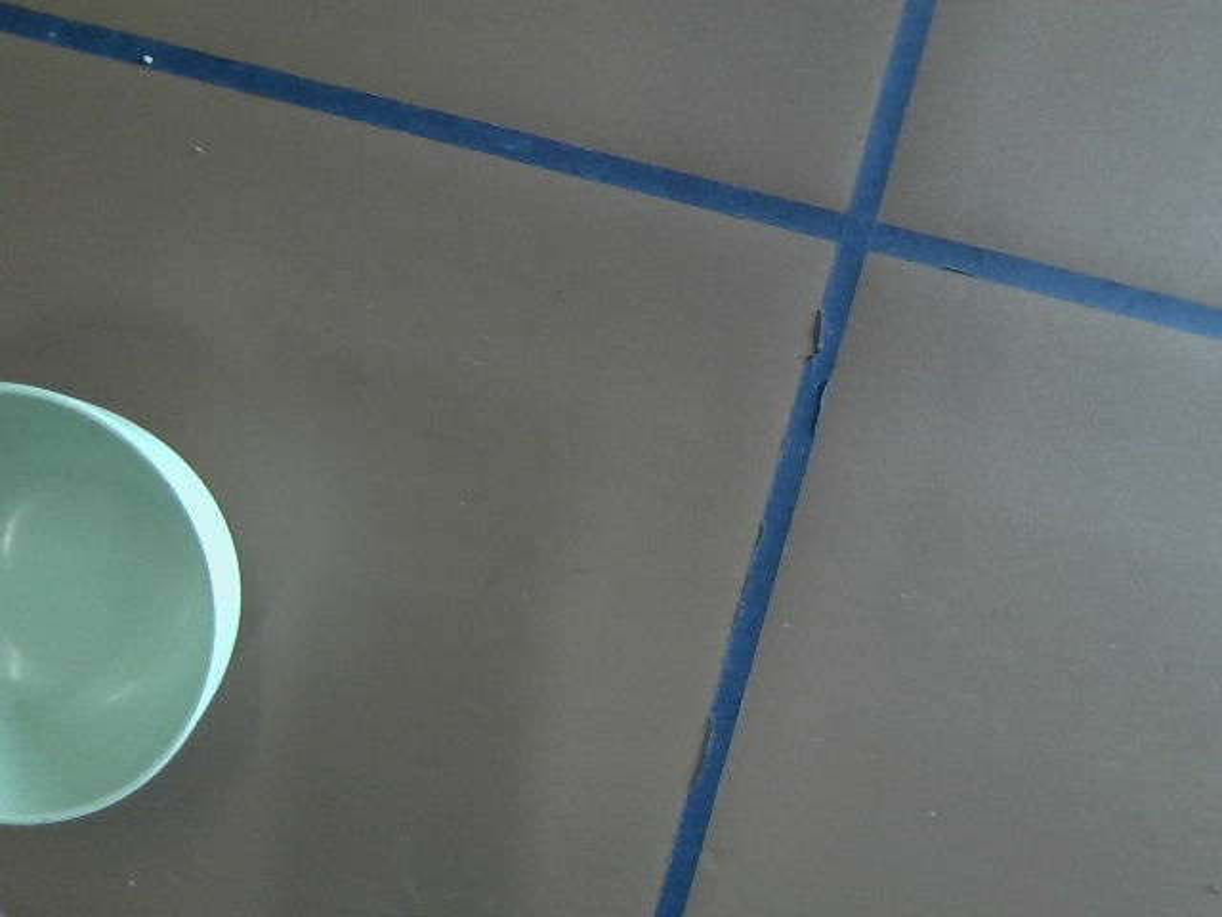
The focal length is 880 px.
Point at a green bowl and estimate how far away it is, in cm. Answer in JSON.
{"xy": [121, 587], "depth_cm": 30.9}
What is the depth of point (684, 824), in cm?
31.9
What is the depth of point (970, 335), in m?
0.302
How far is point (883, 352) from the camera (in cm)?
30.4
